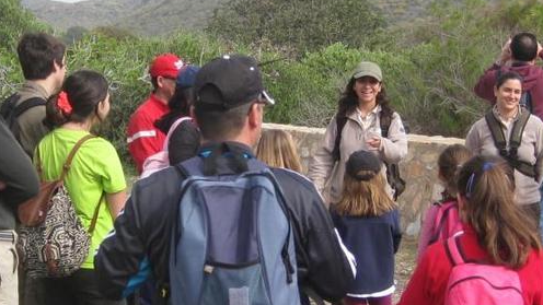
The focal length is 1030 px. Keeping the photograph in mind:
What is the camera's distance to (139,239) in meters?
2.69

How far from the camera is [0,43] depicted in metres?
21.3

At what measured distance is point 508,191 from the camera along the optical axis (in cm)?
303

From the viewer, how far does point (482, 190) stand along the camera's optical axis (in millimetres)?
3015

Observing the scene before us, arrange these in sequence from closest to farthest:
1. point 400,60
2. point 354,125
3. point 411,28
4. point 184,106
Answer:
point 184,106 → point 354,125 → point 400,60 → point 411,28

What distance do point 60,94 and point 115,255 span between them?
1.68 metres

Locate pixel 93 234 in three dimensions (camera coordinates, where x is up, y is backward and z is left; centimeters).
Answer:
(-33, -415, 71)

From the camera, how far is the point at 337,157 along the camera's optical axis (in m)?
6.15

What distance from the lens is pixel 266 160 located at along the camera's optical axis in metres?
4.51

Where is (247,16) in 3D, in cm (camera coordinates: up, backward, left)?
(477, -3636, 82)

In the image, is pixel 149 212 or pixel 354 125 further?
pixel 354 125

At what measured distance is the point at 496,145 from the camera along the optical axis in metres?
6.01

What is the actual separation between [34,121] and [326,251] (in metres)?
2.21

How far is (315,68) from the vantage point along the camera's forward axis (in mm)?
18535

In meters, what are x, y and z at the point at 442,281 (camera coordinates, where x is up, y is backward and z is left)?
(-0.38, -3.04, -0.51)

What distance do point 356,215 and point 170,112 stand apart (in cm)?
110

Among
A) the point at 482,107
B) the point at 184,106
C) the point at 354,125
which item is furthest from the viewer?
the point at 482,107

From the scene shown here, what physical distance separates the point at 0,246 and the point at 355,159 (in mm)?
2183

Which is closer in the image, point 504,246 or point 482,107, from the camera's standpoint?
point 504,246

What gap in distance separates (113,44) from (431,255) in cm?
1635

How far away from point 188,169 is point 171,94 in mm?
2722

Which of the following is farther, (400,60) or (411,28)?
(411,28)

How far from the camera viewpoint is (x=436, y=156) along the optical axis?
9.53 meters
